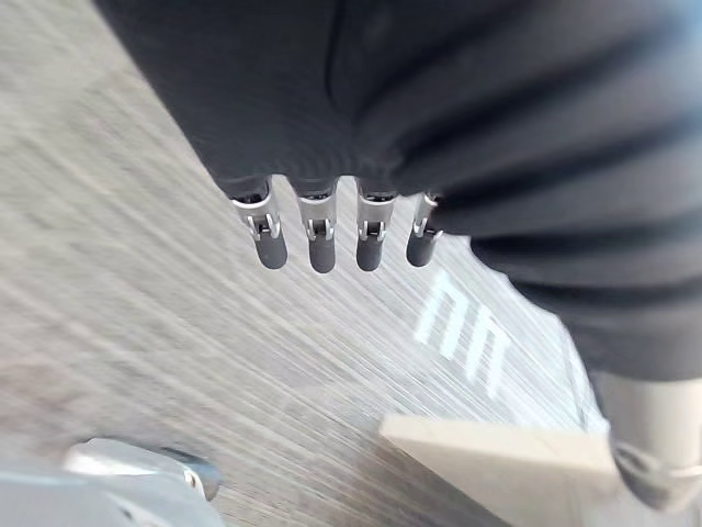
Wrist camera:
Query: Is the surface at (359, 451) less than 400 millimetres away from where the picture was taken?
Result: Nope
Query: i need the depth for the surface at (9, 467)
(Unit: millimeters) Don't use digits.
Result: Two hundred thirty-six millimetres
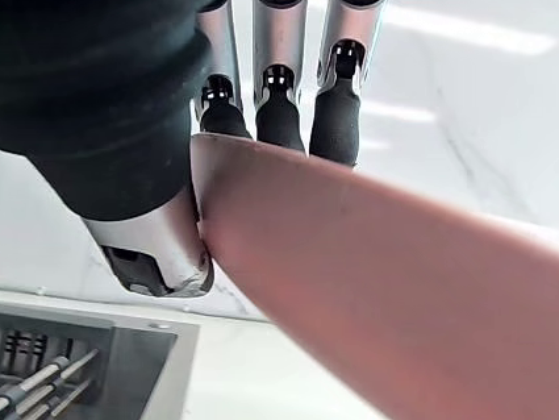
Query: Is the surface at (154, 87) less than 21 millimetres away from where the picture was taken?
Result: Nope
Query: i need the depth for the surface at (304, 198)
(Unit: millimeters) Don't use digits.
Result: Sixty-eight millimetres
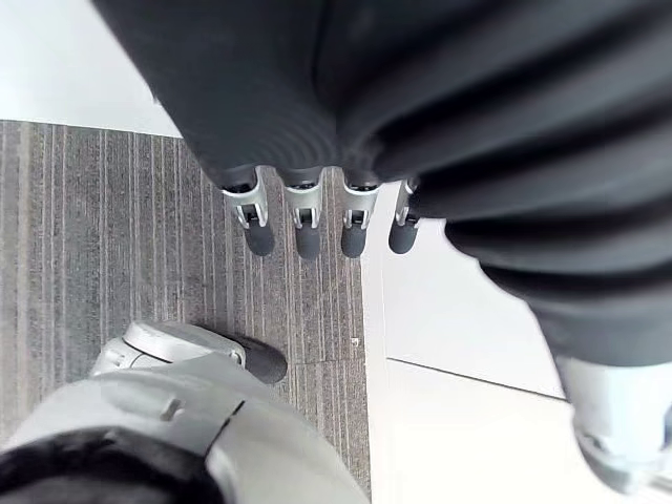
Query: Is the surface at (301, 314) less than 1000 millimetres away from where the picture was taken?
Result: Yep
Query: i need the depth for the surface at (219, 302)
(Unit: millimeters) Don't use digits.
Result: Five hundred forty-seven millimetres
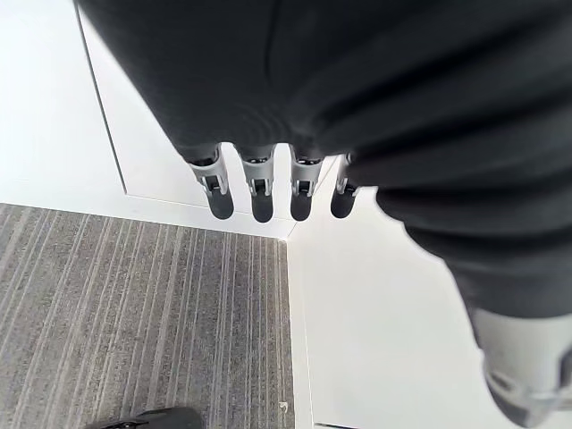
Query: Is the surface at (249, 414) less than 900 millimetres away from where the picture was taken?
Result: Yep
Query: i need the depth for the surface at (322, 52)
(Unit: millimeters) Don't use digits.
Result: Fifty-five millimetres
